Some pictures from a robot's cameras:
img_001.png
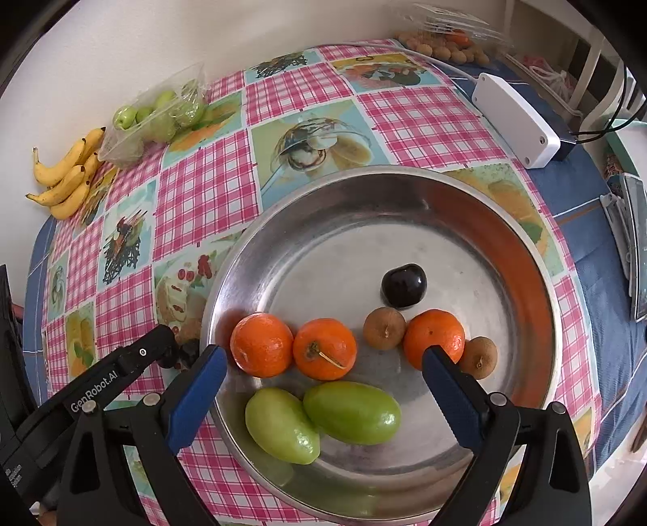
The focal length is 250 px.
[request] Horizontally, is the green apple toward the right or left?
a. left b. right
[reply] a
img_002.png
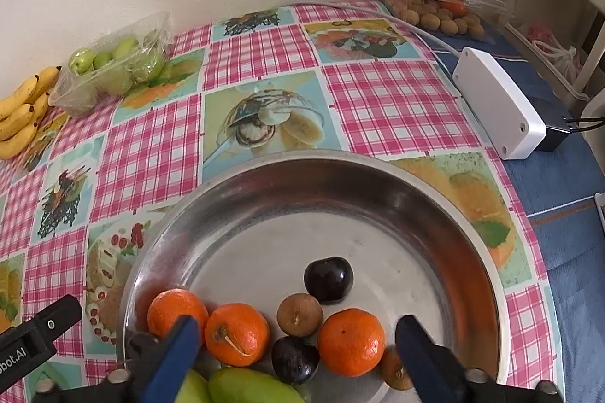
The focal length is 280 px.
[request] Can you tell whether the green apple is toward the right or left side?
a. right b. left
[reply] b
